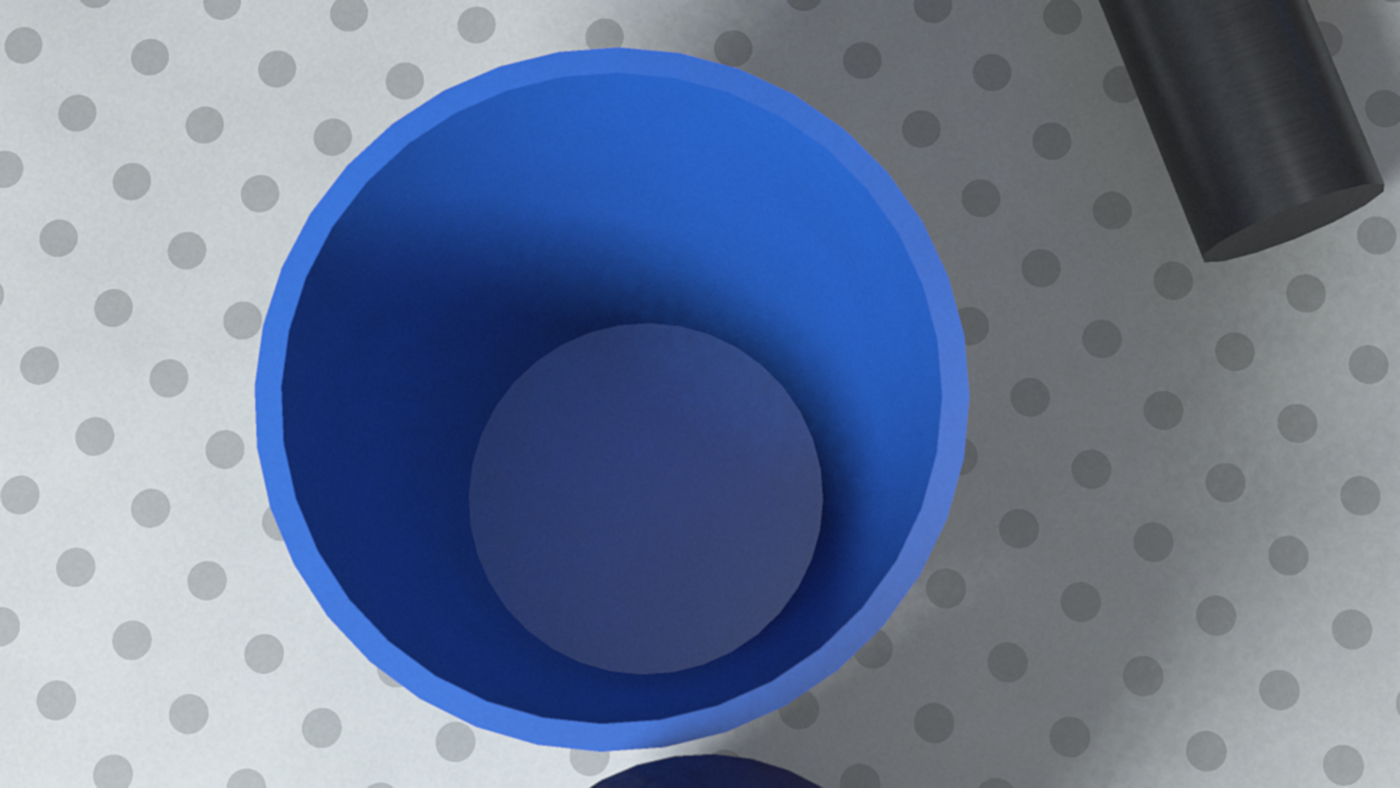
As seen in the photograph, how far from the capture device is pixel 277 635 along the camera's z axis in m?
0.39

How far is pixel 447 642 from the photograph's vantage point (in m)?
0.33

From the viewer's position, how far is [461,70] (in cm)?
40.2

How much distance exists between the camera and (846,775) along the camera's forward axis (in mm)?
382

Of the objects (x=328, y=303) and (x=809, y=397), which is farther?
(x=809, y=397)

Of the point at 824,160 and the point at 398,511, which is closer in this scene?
the point at 824,160

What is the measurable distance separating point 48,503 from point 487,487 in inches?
2.49

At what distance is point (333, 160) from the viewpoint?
400 millimetres

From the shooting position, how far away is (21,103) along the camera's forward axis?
0.40 meters

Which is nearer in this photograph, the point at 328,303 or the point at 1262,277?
the point at 328,303

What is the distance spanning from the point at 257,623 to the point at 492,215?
0.267ft

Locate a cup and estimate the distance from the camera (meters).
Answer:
(611, 399), 0.389 meters

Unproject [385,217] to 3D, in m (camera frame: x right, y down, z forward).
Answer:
(-0.037, -0.021, 0.321)

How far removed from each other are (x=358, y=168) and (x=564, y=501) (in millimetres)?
88

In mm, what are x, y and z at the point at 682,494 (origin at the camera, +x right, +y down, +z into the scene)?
(-2, 14, 386)

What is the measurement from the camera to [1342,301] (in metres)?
0.39

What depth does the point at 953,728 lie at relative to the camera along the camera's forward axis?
38.3cm

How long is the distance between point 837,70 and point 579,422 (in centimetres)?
6.4
